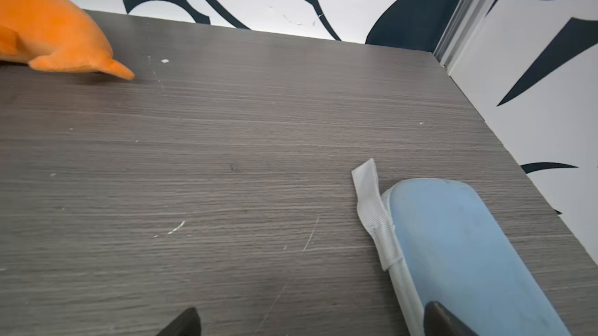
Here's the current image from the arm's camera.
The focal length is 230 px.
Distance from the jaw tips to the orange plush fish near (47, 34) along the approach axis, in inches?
Something like 6.7 inches.
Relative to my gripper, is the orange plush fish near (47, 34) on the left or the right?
Confirmed: left.
